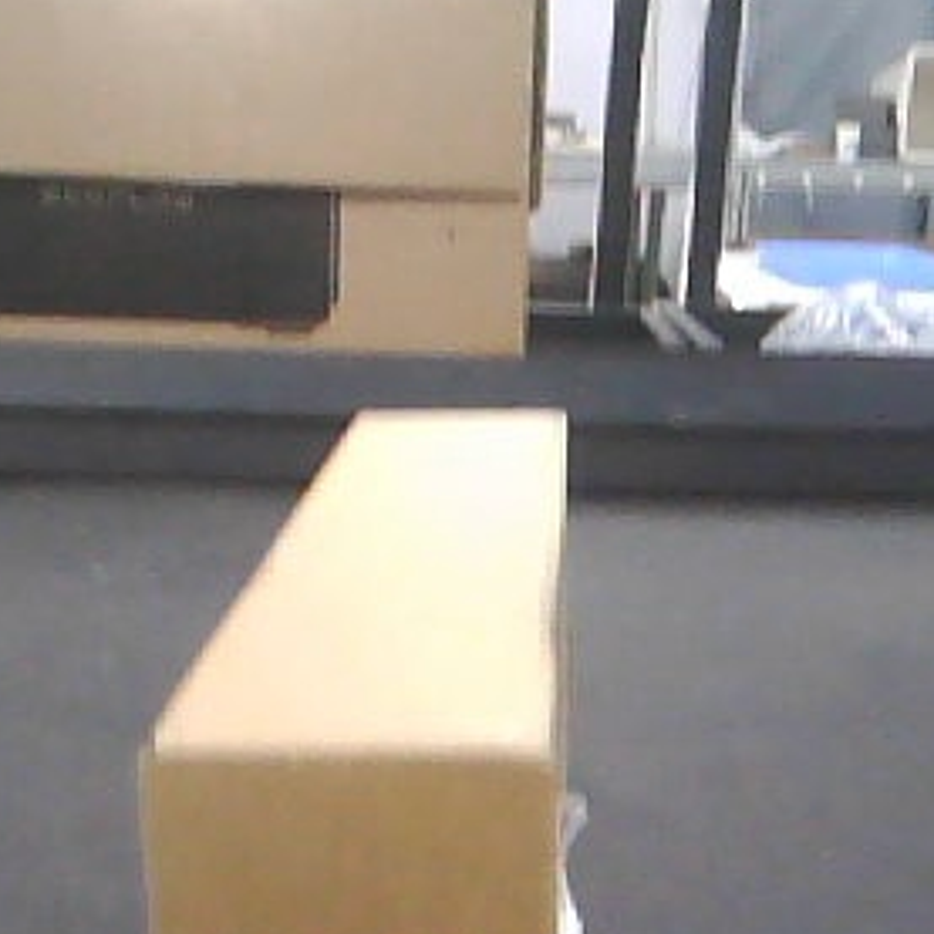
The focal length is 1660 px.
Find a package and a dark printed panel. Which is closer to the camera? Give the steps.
Package: pixel (362, 709), depth: about 22.7 cm
Dark printed panel: pixel (116, 251), depth: about 92.9 cm
Depths: 22.7 < 92.9
Closer to the camera: package
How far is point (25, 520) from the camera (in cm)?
86.3
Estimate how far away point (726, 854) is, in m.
0.54
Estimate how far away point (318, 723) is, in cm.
22.3
